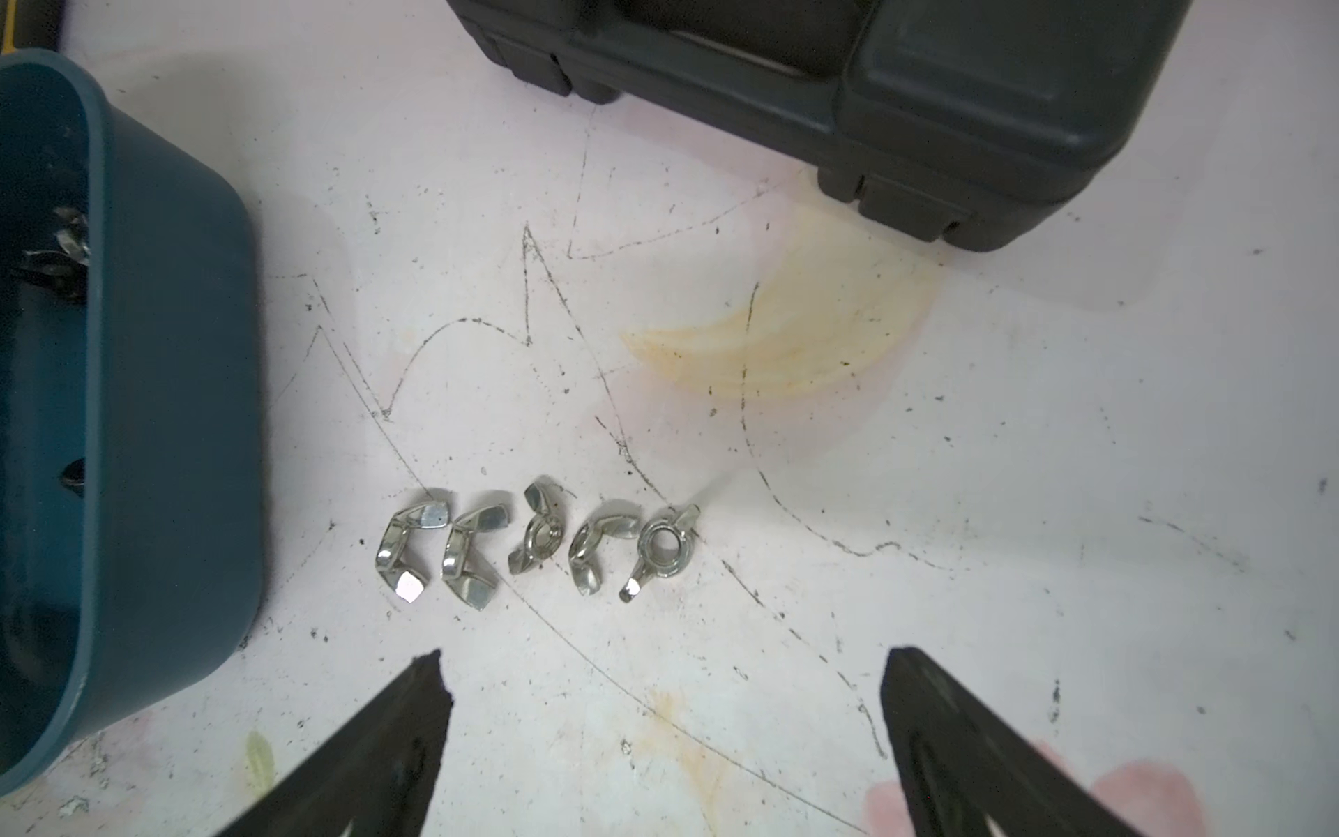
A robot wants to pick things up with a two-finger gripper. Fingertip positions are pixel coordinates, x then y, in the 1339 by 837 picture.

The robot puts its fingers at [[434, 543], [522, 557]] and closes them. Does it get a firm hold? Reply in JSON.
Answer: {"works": true}

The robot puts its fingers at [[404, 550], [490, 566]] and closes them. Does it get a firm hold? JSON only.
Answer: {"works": false, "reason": "blocked"}

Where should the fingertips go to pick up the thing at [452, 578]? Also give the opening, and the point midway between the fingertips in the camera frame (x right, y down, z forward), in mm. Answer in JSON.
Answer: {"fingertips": [[435, 543], [520, 560]], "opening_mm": 38, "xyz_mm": [-75, 53, 189]}

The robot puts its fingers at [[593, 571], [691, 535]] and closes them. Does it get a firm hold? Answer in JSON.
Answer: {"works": false, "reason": "too_narrow"}

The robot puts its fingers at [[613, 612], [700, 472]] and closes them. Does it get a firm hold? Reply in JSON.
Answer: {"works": true}

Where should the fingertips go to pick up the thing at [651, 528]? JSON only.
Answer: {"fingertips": [[630, 481], [644, 625]]}

